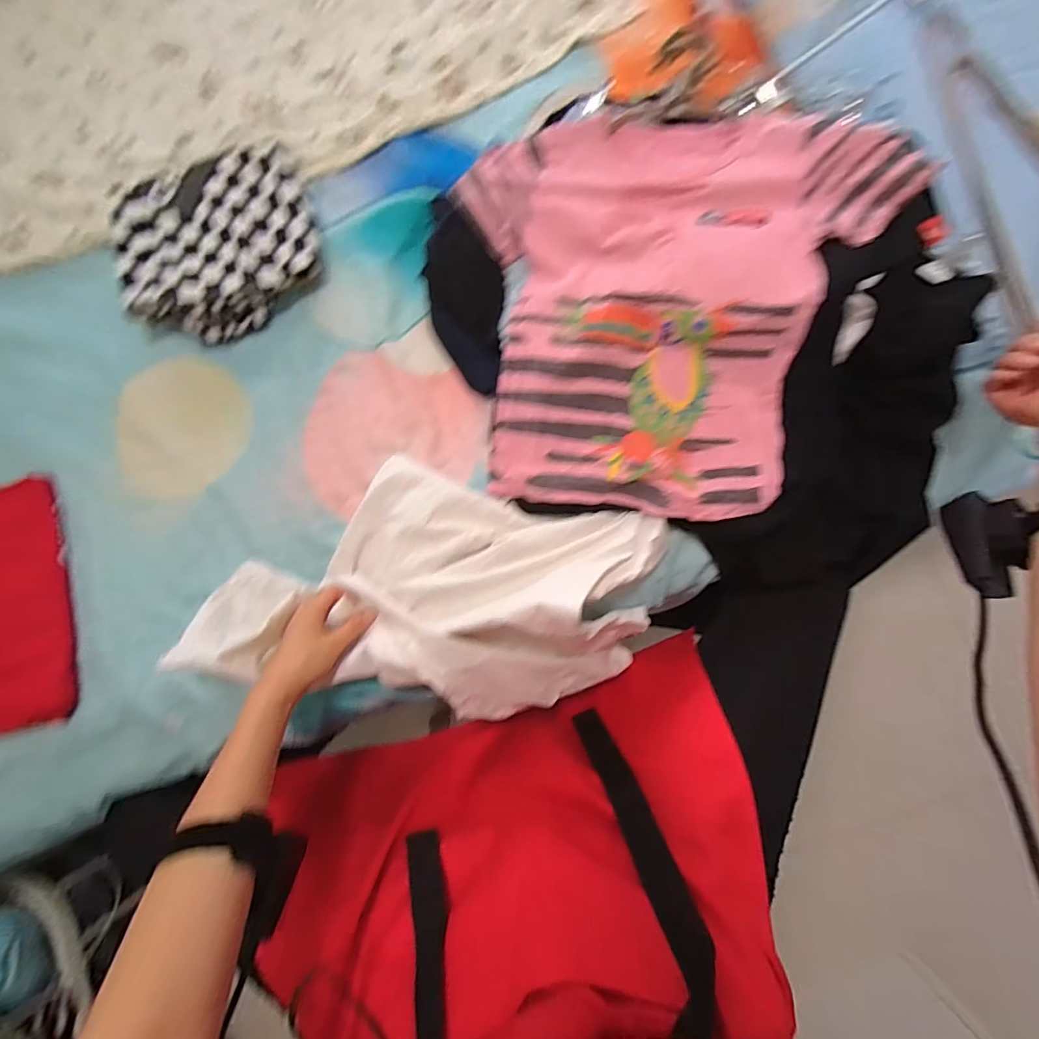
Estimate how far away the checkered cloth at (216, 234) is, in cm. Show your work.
Edge pixels: (112, 244), (321, 244)
Physical size ≈ 24.3 cm
Size in the image = 321 - 112 = 209 px
Focal length ≈ 480 px
Distance from the camera = focal length × physical size / size in the image = 480 × 24.3 / 209 = 55.8 cm
